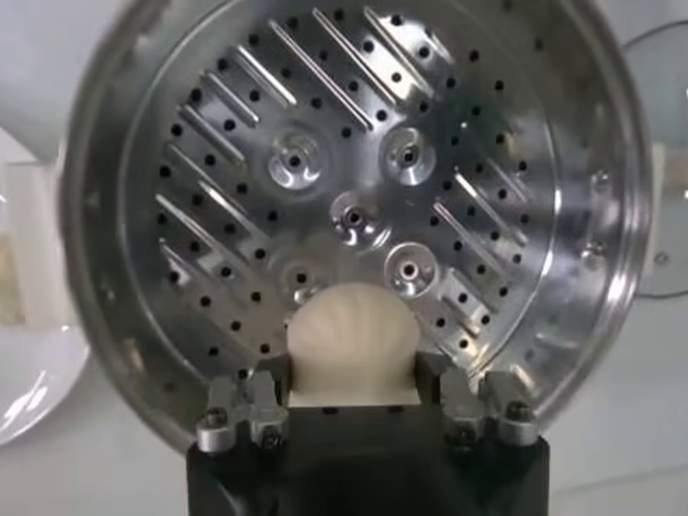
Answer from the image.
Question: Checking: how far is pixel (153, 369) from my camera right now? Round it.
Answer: I'd say 26 cm.

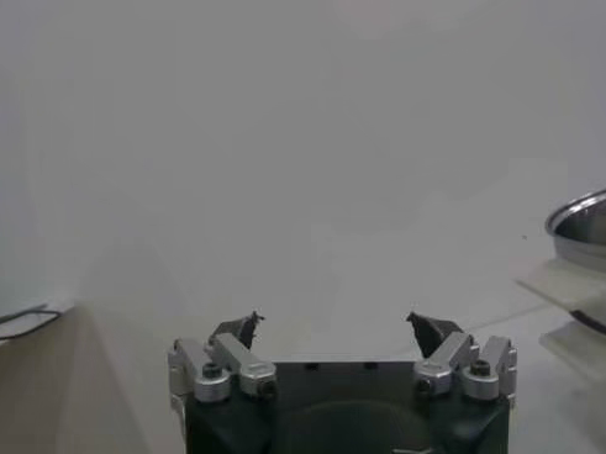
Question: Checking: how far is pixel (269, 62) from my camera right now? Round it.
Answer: I'd say 63 cm.

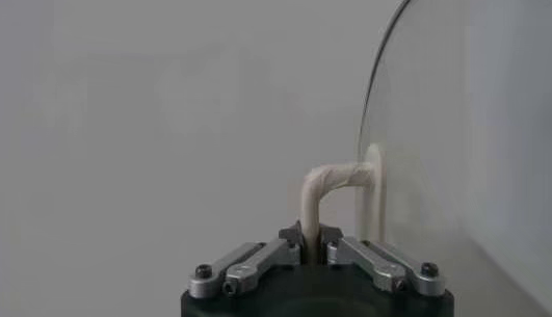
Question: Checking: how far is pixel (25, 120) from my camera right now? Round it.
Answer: I'd say 60 cm.

